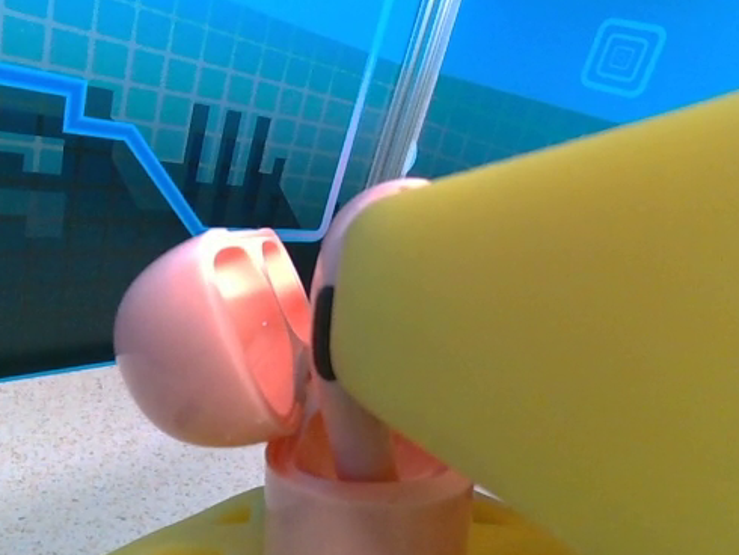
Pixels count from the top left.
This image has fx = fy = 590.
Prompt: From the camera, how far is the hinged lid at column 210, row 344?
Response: 0.05 m

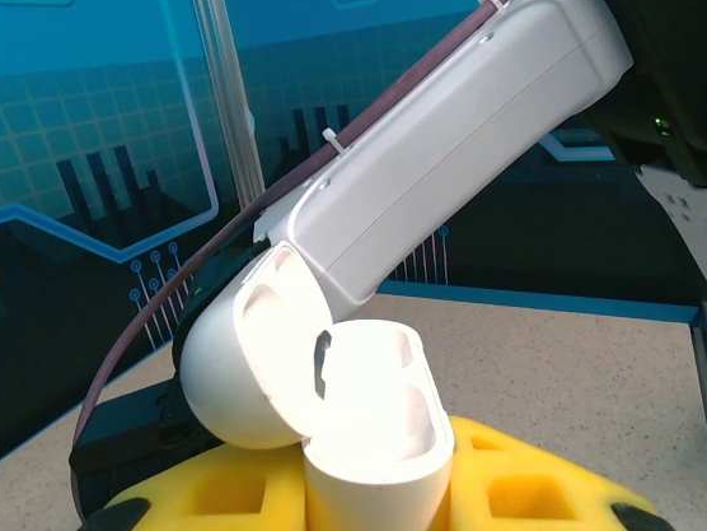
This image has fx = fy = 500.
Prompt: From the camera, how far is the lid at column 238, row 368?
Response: 0.06 m

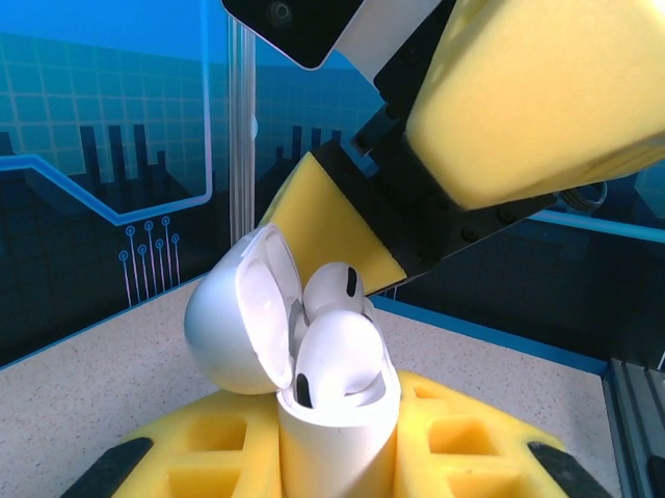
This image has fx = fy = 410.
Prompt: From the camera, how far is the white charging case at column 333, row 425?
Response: 0.06 m

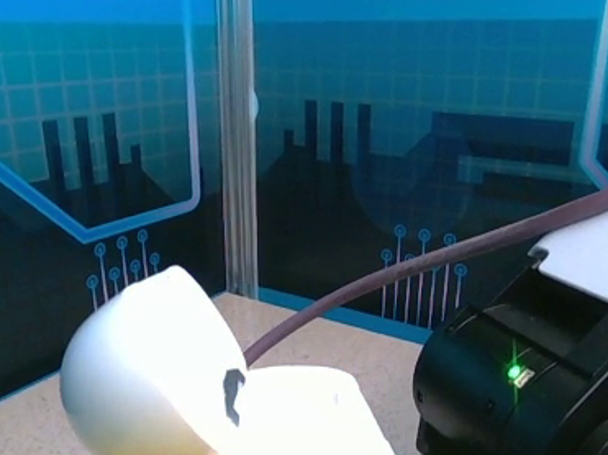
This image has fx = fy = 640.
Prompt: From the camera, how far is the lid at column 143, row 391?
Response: 0.06 m

